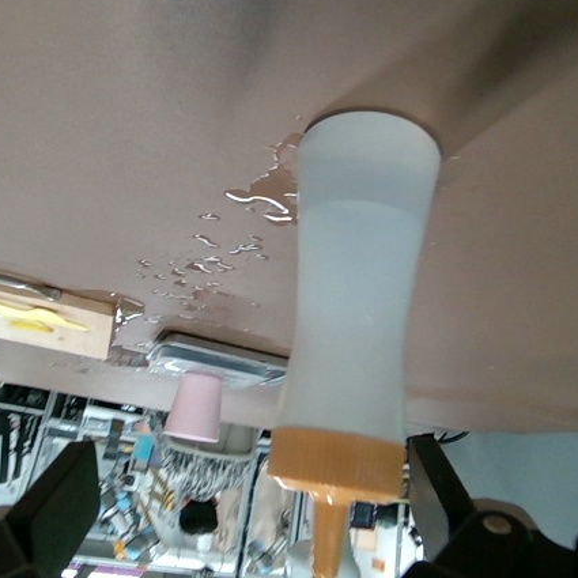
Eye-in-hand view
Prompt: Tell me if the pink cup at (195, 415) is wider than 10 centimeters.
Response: No

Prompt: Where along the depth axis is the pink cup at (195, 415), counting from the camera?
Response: The pink cup at (195, 415) sits about 69.2 centimeters away.

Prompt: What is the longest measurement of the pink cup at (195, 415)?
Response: I'd put the pink cup at (195, 415) at 8.8 centimeters.

